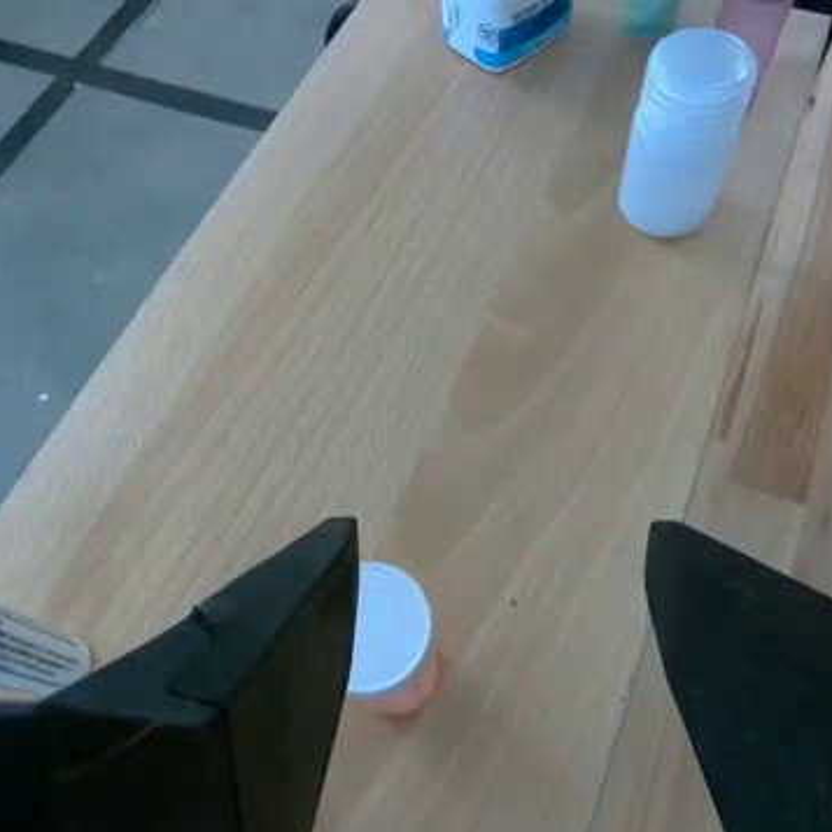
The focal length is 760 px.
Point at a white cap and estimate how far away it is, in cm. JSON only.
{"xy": [392, 614], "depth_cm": 15.2}
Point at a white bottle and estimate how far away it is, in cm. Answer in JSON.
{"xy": [704, 66], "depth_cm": 22.6}
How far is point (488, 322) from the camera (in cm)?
25.2
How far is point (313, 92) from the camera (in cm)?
31.1
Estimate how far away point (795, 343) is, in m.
0.41
